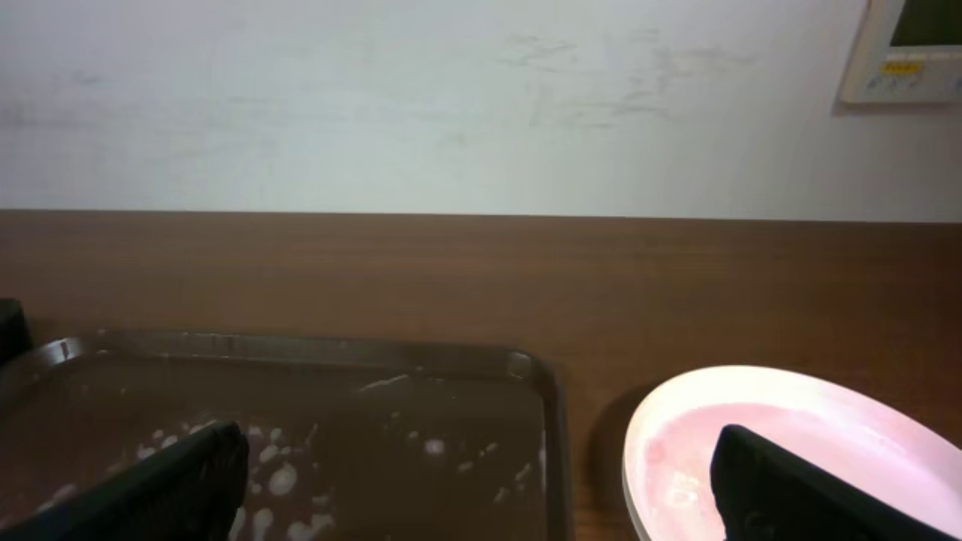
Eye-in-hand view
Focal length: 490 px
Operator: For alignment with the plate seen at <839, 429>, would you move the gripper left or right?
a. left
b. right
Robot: b. right
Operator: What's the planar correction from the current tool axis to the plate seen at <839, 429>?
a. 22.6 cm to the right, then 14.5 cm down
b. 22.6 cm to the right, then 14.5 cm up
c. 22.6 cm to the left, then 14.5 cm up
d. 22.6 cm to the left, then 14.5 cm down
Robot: a. 22.6 cm to the right, then 14.5 cm down
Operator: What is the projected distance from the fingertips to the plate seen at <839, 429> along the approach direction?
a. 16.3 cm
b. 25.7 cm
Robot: a. 16.3 cm
